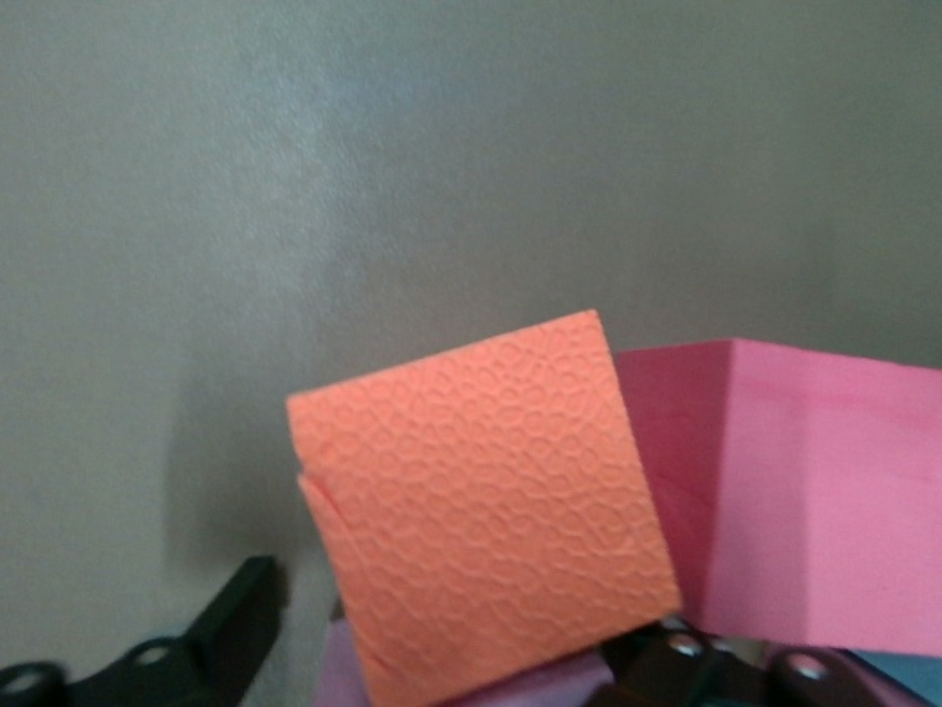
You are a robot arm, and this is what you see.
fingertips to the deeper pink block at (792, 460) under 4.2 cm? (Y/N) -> N
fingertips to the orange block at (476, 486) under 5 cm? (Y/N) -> N
